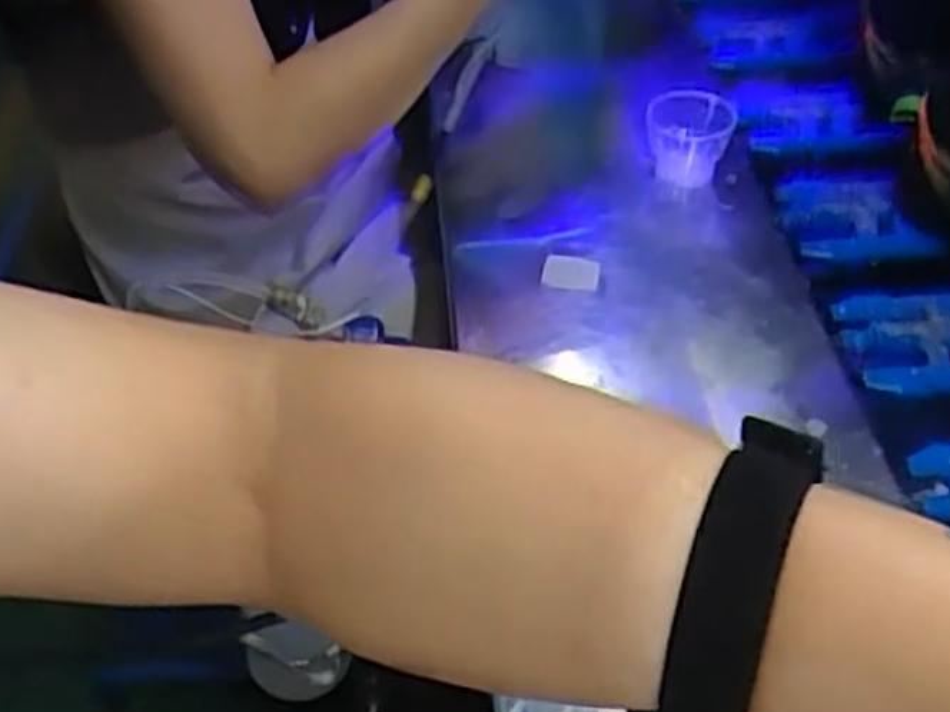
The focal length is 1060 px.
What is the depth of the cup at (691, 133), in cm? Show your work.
Opposite edges: (691, 89), (691, 189)
Actual span ≈ 7.4 cm
Span in pixels = 189 - 89 = 100 px
Distance = focal length * actual span / span in pixels = 1060 * 7.4 / 100 = 78.4 cm
